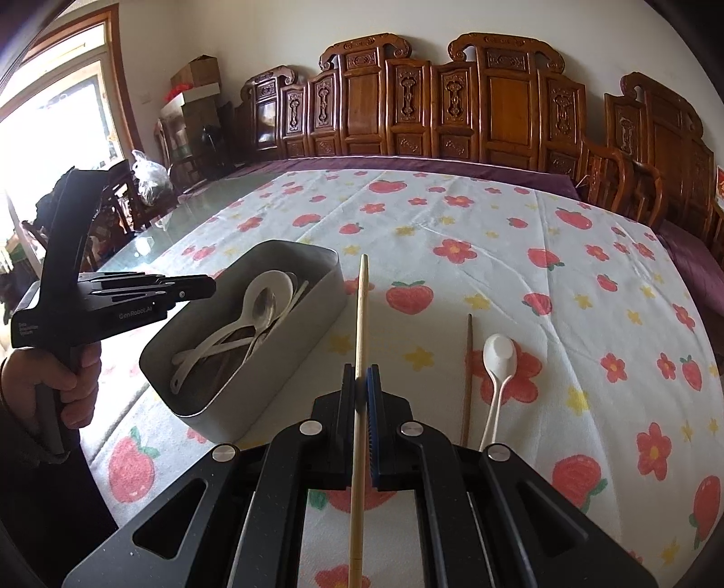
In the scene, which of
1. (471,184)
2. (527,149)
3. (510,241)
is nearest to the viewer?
(510,241)

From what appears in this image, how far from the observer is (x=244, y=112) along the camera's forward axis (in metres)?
1.474

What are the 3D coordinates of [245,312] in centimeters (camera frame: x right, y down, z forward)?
(-11.9, 0.7, 27.3)

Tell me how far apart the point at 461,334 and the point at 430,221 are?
22.5cm

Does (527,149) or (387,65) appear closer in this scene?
(527,149)

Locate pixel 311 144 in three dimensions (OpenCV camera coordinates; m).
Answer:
(-0.280, -0.912, 1.377)

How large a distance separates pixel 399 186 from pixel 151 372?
0.532 m

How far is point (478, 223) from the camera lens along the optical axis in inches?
15.23

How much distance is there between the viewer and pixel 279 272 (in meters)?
0.284

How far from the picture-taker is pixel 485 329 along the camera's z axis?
24.3 cm

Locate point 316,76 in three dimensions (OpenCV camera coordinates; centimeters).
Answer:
(-24.6, -126.6, 114.4)

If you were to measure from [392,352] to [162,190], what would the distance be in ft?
6.384

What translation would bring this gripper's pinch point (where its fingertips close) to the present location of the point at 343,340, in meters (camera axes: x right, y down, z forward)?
(-0.017, -0.004, 0.129)

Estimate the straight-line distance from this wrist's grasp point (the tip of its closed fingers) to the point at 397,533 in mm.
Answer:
110

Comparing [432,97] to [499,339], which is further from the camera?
[432,97]

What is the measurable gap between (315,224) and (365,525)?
42.6 cm

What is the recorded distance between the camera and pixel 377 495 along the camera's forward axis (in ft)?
0.502

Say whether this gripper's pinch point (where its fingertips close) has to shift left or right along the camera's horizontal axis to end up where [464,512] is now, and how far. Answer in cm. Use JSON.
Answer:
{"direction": "right", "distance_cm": 2.0}

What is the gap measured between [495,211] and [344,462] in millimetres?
463

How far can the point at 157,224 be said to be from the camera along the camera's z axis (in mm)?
702

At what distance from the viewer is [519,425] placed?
0.170 m

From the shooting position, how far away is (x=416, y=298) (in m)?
0.285

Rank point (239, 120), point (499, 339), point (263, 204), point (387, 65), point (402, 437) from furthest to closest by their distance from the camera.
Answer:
point (239, 120), point (387, 65), point (263, 204), point (499, 339), point (402, 437)

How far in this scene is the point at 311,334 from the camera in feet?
0.806

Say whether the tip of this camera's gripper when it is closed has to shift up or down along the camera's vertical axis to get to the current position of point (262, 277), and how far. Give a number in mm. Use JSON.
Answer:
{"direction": "up", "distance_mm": 66}

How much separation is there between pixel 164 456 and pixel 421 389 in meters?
0.238

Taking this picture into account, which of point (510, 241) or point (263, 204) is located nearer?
point (510, 241)
